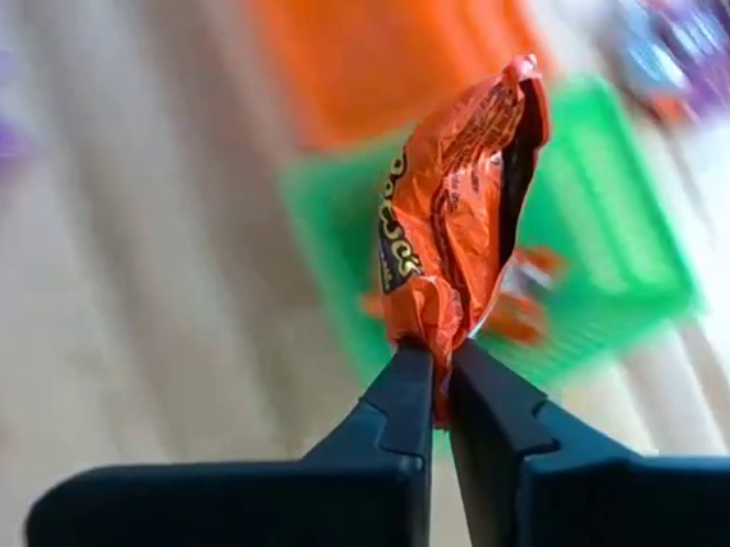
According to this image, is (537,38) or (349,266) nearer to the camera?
(349,266)

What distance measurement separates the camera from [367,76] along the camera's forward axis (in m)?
0.255

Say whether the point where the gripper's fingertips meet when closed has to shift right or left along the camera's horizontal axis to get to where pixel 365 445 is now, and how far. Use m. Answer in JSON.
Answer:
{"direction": "left", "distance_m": 0.019}

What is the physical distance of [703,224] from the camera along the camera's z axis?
280 millimetres

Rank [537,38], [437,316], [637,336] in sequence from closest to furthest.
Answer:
[437,316] < [637,336] < [537,38]

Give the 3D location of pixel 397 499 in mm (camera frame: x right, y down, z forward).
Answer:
(2, 16, 36)

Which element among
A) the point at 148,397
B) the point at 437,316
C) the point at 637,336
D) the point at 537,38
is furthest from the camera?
the point at 537,38

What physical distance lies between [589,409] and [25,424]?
259 millimetres

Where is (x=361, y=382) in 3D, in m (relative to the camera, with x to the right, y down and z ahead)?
(-0.001, 0.051, 0.233)

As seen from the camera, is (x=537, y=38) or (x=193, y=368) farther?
(x=537, y=38)

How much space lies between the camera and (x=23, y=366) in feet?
0.695

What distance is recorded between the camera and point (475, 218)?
11.5 cm

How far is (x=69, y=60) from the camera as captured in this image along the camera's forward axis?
233mm

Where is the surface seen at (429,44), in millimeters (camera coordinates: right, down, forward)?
(35, -123, 263)

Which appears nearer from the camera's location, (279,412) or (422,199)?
(422,199)

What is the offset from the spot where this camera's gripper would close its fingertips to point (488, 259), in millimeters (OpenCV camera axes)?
(10, -22, 5)

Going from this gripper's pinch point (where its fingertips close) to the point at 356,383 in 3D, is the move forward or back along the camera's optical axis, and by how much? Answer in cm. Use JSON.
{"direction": "forward", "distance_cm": 12.5}

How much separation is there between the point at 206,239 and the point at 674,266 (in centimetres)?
21.1

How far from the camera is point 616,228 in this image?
0.761ft

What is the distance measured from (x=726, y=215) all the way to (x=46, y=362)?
1.199 ft

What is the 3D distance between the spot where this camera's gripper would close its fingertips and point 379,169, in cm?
11.8

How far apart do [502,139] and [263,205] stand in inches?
5.70

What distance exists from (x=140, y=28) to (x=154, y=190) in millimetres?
80

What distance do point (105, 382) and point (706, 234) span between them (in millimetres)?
326

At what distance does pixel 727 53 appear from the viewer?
296 millimetres

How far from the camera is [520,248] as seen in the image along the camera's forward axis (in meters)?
0.244

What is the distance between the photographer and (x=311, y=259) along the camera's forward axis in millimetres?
239
